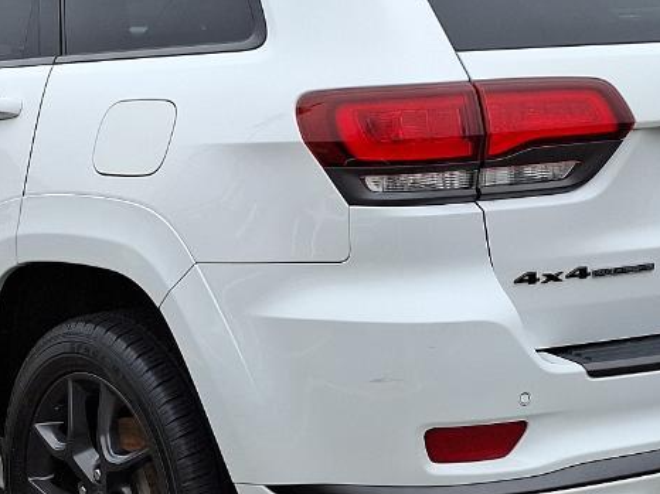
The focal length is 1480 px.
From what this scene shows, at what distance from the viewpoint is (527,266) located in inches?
101

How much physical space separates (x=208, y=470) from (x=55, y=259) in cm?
58

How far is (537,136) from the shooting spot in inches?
101

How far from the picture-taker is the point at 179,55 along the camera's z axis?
292 centimetres

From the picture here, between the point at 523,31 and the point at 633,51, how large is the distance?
0.69 feet

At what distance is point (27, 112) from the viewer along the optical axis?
321 centimetres

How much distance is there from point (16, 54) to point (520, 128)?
1.38 m

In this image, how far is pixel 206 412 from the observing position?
2.75m

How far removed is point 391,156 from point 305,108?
188 millimetres

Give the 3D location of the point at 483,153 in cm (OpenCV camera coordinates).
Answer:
(26, -16, 254)

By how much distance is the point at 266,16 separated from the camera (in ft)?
9.11

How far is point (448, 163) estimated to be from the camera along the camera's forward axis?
254 cm

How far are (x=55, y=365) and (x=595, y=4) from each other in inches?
52.1

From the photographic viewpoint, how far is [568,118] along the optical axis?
8.48 feet

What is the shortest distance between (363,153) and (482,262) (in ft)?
0.91

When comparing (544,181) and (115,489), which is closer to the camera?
(544,181)

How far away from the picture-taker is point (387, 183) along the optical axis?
2.55 m

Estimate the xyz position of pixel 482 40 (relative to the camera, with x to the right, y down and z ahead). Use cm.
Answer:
(27, -37, 264)

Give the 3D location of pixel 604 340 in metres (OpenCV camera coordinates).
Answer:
(0.49, 0.17, 2.67)
